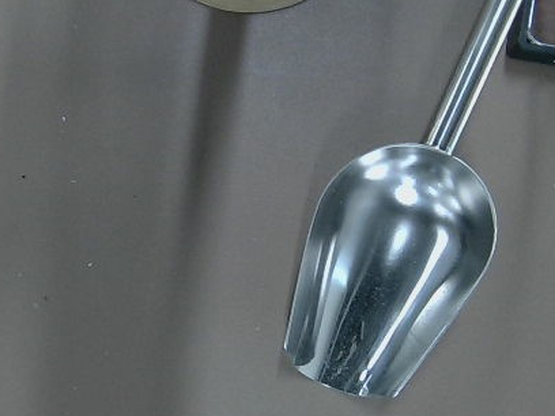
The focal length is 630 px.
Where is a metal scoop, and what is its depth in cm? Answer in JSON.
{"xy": [389, 280], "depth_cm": 35.5}
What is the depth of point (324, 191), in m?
0.35
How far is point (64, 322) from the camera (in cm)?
38.5
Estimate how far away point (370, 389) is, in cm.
36.6
